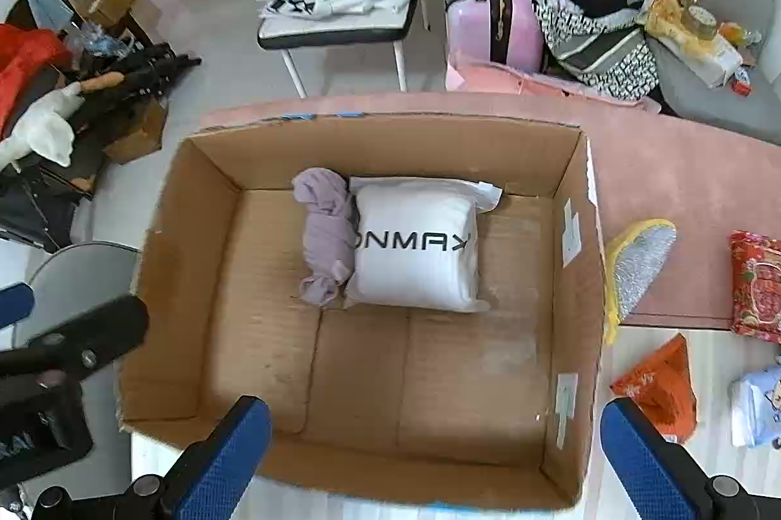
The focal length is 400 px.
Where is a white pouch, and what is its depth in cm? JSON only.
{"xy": [417, 225], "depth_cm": 29.0}
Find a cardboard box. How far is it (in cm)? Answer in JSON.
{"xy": [399, 405], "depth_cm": 31.8}
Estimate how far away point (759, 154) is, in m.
0.35
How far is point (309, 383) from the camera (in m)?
0.33
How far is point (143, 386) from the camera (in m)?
0.25
